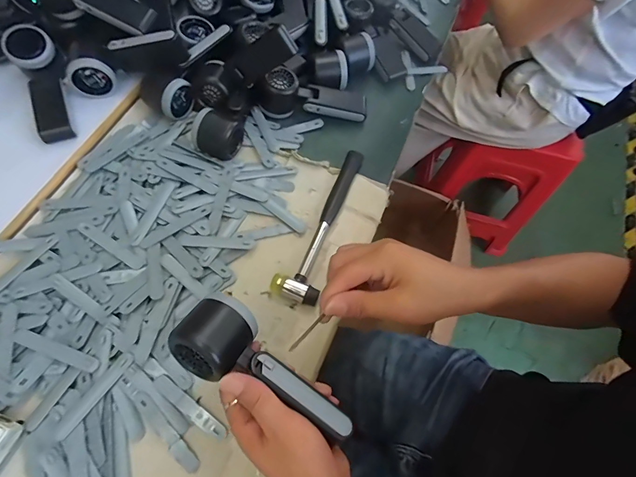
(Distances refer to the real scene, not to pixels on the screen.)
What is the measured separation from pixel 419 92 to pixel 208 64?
0.338 meters

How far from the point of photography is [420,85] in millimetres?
589

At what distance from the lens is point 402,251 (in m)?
0.308

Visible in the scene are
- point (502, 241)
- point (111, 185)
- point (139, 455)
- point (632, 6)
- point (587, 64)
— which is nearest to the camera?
point (139, 455)

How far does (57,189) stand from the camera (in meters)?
0.451

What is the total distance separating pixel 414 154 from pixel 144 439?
0.964m

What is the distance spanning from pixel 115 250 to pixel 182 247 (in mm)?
78

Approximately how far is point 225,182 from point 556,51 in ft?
2.235

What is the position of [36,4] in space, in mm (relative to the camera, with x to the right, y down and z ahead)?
(-414, -344, 512)

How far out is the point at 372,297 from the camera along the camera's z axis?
30.2 centimetres

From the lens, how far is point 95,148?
18.98 inches

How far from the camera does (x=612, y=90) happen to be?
682 mm

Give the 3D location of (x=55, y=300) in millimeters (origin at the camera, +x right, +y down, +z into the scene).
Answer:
(-293, 69, 388)

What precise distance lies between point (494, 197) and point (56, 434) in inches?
57.60

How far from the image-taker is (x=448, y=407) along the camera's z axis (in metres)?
0.501

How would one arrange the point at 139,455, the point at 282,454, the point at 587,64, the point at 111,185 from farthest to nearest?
the point at 587,64 → the point at 111,185 → the point at 139,455 → the point at 282,454

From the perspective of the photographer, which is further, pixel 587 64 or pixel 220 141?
pixel 587 64

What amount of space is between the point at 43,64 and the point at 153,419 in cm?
48.8

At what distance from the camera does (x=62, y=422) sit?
0.348 m

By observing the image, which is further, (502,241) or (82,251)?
(502,241)

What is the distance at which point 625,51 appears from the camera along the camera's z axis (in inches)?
24.52

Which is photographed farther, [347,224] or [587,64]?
[587,64]

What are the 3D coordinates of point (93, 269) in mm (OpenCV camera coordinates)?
(-262, 36, 408)
